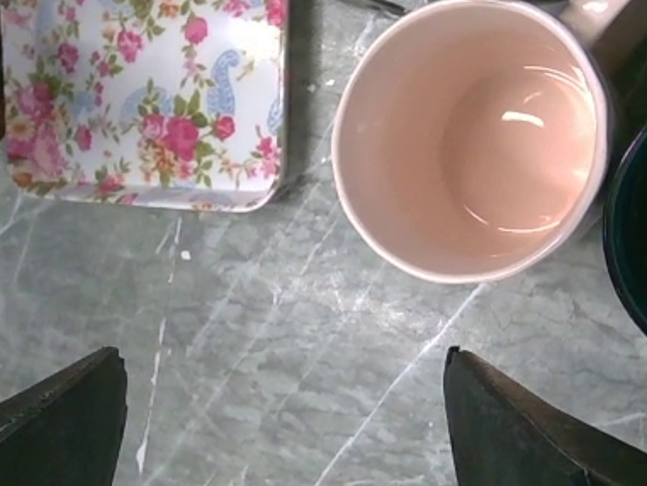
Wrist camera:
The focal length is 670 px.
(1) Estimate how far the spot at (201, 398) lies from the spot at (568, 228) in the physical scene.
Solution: 26.0 cm
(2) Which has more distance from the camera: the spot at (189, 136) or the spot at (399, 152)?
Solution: The spot at (189, 136)
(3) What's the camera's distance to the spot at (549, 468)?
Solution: 8.3 cm
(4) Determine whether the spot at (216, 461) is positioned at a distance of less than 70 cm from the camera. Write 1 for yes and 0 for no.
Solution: 1
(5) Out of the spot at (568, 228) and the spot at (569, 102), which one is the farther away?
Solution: The spot at (569, 102)
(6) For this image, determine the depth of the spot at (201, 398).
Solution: 38.9 cm
